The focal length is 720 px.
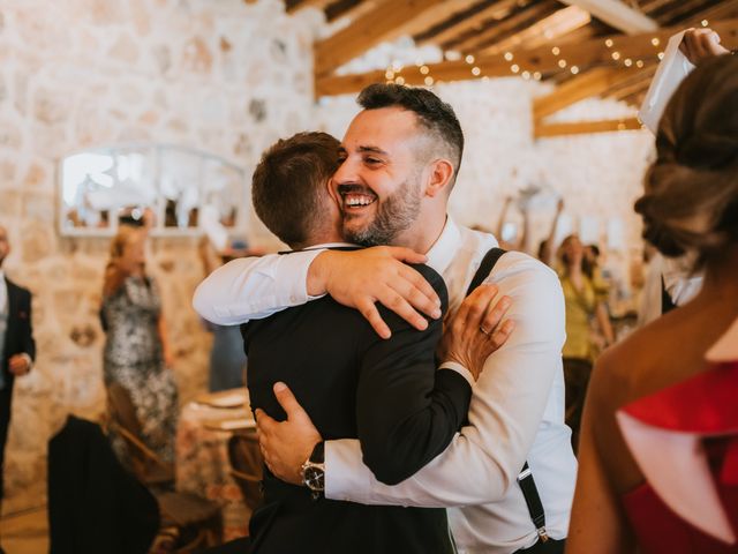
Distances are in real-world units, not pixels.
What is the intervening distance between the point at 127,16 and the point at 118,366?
2.58 m

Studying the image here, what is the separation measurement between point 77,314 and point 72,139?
1191mm

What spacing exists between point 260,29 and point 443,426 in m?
5.63

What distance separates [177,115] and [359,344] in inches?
186

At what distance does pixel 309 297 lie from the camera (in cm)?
124

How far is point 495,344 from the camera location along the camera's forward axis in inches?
49.0

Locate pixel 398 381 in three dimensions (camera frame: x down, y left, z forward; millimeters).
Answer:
(159, -45, 1090)

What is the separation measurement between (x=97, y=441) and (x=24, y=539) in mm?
2304

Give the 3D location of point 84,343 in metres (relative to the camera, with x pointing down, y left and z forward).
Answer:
(0.46, 1.96, 4.95)

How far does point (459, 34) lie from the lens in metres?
7.89

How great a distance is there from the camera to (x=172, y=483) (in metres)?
4.00

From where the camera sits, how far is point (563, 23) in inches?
317

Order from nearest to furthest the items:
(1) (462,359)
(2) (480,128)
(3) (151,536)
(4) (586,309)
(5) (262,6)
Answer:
(1) (462,359) → (3) (151,536) → (4) (586,309) → (5) (262,6) → (2) (480,128)

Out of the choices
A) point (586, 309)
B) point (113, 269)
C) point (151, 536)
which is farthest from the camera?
point (586, 309)

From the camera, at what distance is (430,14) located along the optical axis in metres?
6.66

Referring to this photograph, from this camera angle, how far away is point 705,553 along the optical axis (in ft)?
2.39

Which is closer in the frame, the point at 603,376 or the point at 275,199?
the point at 603,376

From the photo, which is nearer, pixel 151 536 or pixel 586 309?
pixel 151 536

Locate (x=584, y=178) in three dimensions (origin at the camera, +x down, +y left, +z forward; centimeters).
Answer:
(-154, -337, 1123)

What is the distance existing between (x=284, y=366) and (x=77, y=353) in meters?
4.14

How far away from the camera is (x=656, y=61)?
5.64 meters

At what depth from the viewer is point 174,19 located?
18.0 ft

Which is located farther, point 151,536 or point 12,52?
point 12,52
